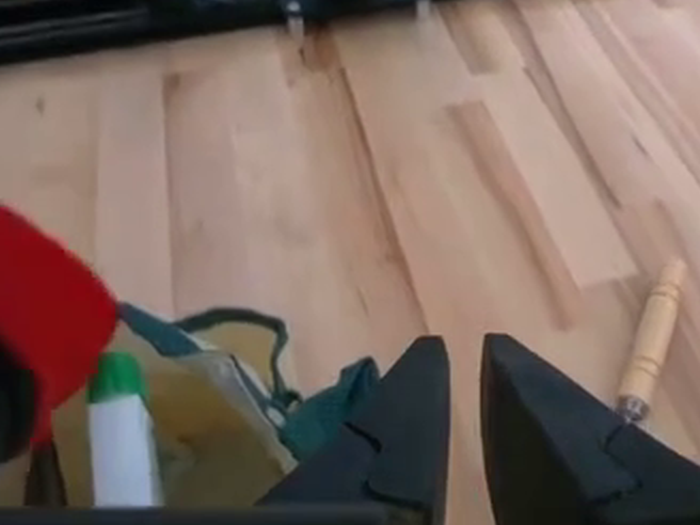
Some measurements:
(1) Which is closer: pixel (314,434), pixel (3,62)?
Solution: pixel (314,434)
(2) Can you measure pixel (314,434) to the green spray bottle at pixel (114,440) in cm? Roughly is fine. Number only.
Solution: 5
(3) Depth reading at the green spray bottle at pixel (114,440) in cm? Roughly is fine. Number only.
Solution: 19
(4) Report the depth value at pixel (402,154). (in cm) Roughly is fine. Number only.
Solution: 48
(5) If I'm looking through this camera, how far away is pixel (430,227) in cm? Roughly is fine. Number only.
Solution: 44
(6) distance from camera to pixel (304,310) in cm? Roughly is fine. Number only.
Solution: 40
